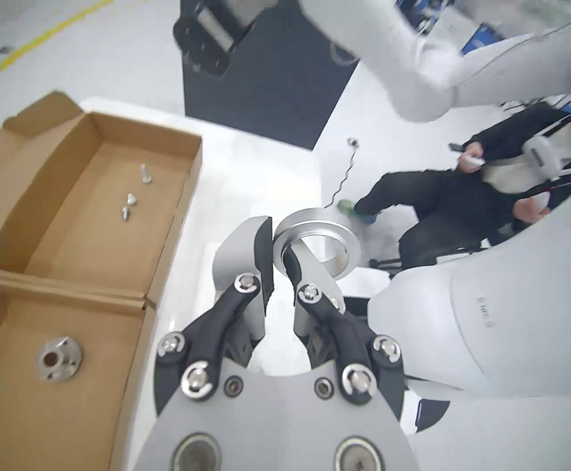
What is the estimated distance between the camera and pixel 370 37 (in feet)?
0.99

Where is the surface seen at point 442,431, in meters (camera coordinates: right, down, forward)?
(0.814, 0.959, 0.954)

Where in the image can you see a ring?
(345, 238)

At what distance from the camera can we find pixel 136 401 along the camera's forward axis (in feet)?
0.85

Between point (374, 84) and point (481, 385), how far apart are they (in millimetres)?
3617

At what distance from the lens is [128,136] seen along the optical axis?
0.41 meters

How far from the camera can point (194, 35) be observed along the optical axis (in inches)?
7.55

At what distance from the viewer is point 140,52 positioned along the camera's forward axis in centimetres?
177.2

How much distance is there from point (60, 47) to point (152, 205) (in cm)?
244.6

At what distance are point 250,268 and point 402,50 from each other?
43.3 centimetres

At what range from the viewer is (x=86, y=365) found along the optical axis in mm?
262

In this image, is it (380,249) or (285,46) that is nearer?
(285,46)

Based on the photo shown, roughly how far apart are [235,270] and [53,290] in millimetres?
293

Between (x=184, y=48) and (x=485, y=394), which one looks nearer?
(x=184, y=48)

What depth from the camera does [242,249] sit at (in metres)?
0.10

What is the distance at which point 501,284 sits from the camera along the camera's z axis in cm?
25.1

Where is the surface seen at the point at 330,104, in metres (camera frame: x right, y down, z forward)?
(0.256, -0.660, 1.032)

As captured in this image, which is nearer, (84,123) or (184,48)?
(184,48)
